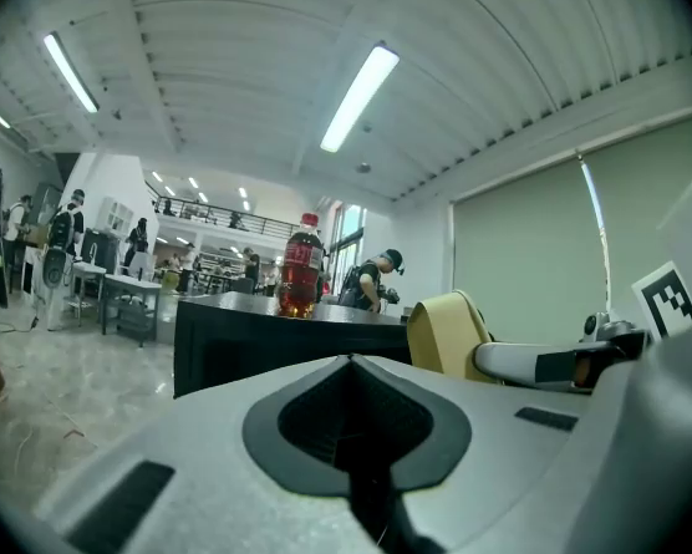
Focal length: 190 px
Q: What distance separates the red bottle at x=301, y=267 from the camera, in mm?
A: 272 millimetres
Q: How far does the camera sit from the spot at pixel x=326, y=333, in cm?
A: 22.8 centimetres
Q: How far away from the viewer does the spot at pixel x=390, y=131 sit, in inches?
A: 64.7 inches
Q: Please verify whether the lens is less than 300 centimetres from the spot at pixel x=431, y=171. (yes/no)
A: yes
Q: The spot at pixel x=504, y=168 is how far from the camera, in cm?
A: 146.4 centimetres
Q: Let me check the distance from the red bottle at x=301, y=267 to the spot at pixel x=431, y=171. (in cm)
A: 267.2 centimetres
